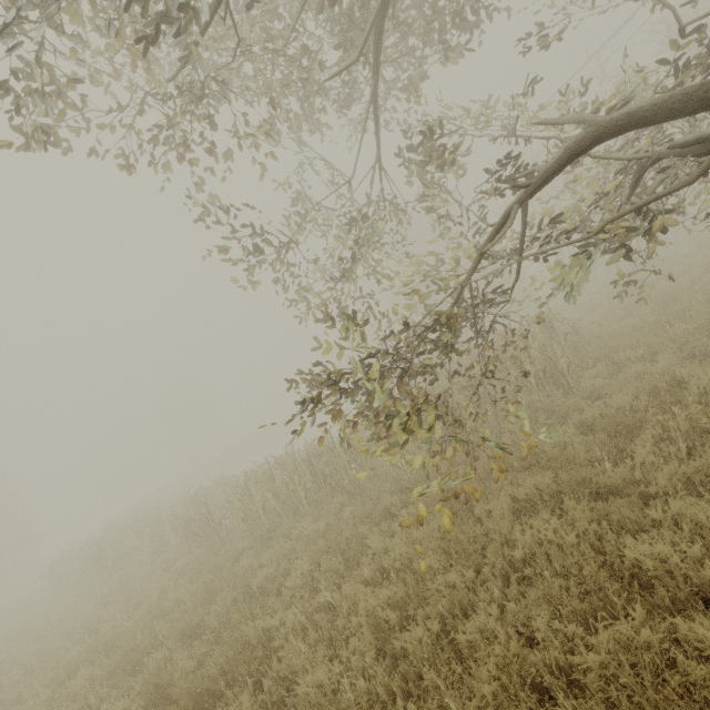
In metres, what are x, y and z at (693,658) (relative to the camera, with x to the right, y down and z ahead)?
(2.56, 2.29, 2.68)

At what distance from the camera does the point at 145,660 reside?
6.14 metres

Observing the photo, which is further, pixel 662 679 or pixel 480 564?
pixel 480 564

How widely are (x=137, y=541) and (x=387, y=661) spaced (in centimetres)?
1522

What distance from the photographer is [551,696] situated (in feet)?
10.0

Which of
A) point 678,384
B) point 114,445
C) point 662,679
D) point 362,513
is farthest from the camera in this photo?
point 114,445

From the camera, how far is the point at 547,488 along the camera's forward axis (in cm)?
512

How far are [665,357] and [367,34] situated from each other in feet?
24.1

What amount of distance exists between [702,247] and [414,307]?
1766 cm

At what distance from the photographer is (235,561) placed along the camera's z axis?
30.7ft

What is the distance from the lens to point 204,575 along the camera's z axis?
8805 mm

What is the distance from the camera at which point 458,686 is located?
3307mm

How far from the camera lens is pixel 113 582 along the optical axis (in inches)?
504

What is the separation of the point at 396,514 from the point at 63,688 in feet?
23.2

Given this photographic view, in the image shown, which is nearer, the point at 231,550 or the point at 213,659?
the point at 213,659

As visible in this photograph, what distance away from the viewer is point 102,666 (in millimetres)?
7699

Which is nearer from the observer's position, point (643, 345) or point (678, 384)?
point (678, 384)

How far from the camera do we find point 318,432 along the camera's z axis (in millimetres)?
31188

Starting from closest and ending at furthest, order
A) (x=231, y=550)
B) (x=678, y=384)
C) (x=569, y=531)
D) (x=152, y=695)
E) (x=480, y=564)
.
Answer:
(x=569, y=531)
(x=480, y=564)
(x=152, y=695)
(x=678, y=384)
(x=231, y=550)

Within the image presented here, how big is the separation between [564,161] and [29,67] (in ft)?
20.6

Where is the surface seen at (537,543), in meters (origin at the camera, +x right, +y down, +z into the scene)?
(2.21, 2.28, 4.31)
